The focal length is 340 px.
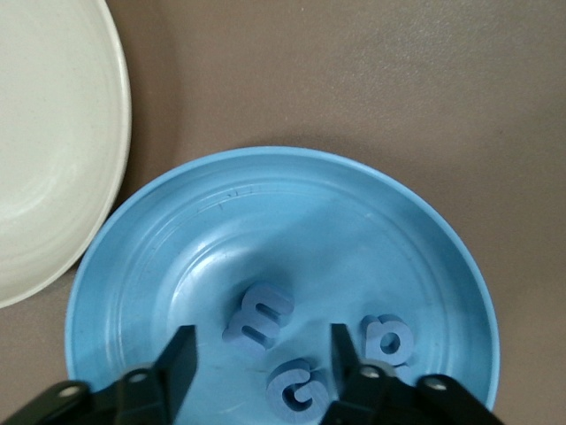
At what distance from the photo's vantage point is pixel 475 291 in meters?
0.146

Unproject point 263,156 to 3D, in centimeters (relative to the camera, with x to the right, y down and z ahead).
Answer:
(-0.9, -2.4, 14.0)

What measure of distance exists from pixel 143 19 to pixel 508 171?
188mm

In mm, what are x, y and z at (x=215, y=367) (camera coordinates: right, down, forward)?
(-37, 83, 183)

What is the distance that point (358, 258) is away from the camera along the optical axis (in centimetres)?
16.8

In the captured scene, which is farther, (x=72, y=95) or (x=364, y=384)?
(x=72, y=95)

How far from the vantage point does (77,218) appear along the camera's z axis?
0.167 m

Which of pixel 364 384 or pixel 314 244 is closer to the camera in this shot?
pixel 364 384

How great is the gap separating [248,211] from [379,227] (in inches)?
2.48

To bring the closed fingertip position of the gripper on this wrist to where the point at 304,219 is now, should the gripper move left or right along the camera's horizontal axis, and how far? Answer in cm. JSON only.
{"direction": "right", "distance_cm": 2.0}

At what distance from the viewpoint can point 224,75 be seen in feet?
0.534

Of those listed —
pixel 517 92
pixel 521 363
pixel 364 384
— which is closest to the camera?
pixel 364 384

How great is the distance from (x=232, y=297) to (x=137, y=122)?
0.100 m

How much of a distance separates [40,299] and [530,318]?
262mm

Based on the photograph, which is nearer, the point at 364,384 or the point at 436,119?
the point at 364,384

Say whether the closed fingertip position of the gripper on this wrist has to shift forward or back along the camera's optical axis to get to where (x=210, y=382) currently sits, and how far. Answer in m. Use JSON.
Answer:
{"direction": "forward", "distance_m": 0.021}

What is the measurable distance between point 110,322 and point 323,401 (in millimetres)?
115

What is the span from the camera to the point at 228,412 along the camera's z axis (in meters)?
0.186

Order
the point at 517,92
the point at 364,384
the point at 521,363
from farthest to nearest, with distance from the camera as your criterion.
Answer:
the point at 521,363, the point at 517,92, the point at 364,384

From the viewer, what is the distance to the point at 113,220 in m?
0.148

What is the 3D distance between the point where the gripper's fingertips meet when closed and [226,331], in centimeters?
2.0

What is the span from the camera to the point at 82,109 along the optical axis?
165 millimetres

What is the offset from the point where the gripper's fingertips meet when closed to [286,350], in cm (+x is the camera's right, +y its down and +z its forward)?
(1.2, 1.1, 1.5)

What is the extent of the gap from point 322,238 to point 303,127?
5.5 cm

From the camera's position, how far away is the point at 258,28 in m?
0.158

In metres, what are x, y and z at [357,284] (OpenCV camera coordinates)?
(0.036, 0.035, 0.170)

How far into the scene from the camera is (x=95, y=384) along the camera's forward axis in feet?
0.554
